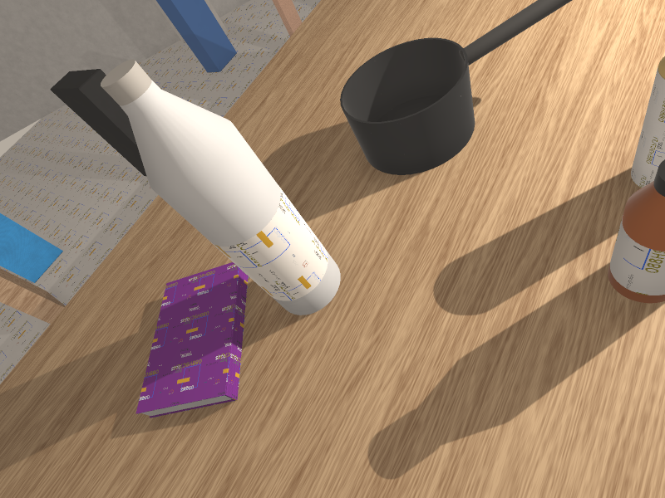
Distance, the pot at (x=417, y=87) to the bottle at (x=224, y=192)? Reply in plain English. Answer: distance from the pot at (x=417, y=87) to the bottle at (x=224, y=192) is roughly 41.7 cm
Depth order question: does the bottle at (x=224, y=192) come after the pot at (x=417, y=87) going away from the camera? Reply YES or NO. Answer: NO
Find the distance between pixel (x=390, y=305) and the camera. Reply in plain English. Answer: In camera coordinates, pixel (x=390, y=305) has a depth of 44.3 cm.
